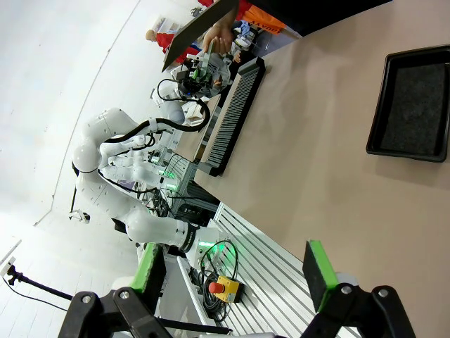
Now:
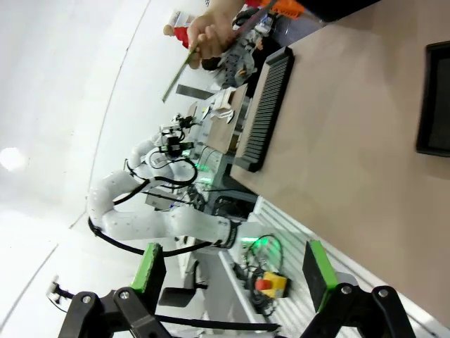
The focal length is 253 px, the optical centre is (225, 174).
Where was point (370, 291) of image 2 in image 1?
hidden
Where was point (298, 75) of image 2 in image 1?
[266, 85]
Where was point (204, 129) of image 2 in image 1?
[174, 137]
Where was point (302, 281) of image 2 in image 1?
[255, 286]
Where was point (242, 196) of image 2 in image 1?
[206, 205]
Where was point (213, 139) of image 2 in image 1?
[182, 146]
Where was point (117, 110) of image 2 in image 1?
[92, 111]
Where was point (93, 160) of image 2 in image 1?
[63, 158]
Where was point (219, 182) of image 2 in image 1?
[183, 189]
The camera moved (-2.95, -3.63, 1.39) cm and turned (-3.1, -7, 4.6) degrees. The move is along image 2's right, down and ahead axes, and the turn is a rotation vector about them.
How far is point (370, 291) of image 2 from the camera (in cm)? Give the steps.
Same point in image 1: hidden, so can't triangulate
Depth by eye ≈ 47.0 cm
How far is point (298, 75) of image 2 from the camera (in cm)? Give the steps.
Same point in image 1: (266, 85)
Lens distortion: too large to triangulate
Depth by eye ≈ 78.0 cm
